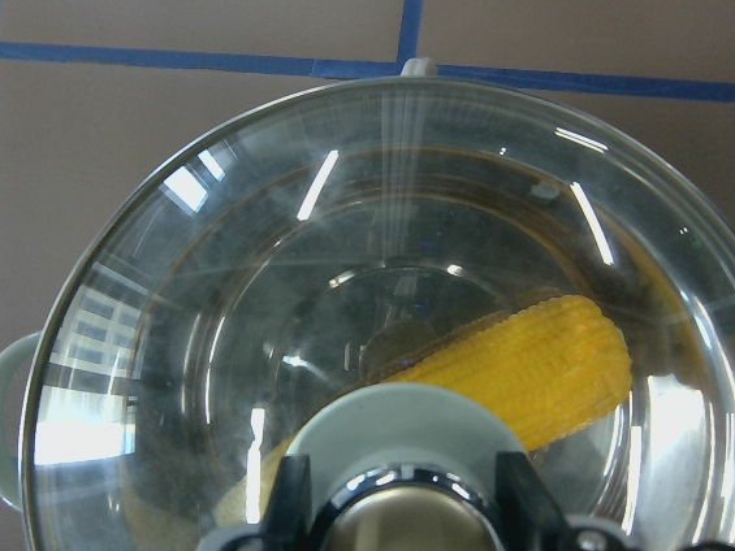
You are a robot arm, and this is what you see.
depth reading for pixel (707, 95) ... 31 centimetres
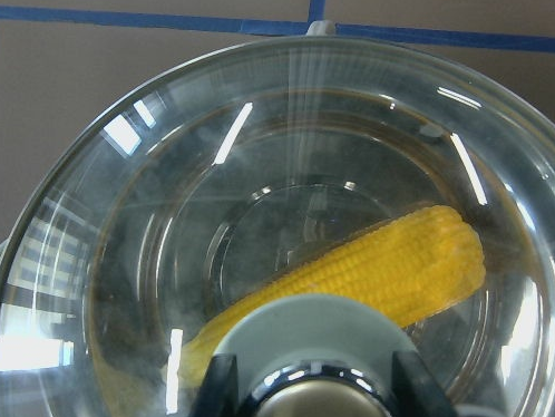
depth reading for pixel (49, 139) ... 37 centimetres
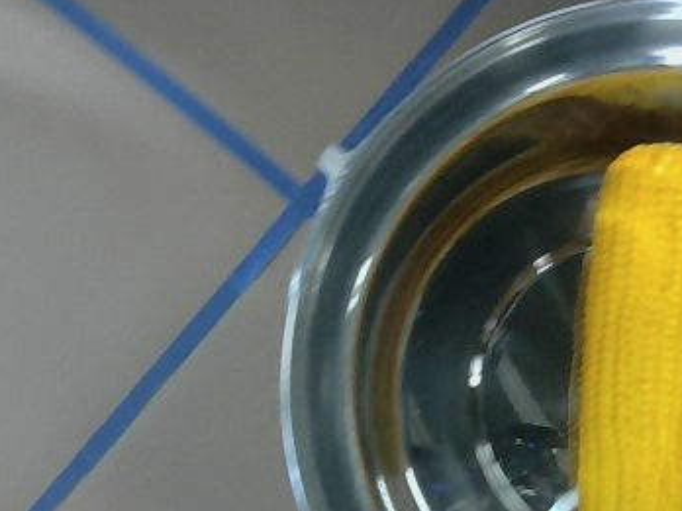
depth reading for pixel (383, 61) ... 41 centimetres
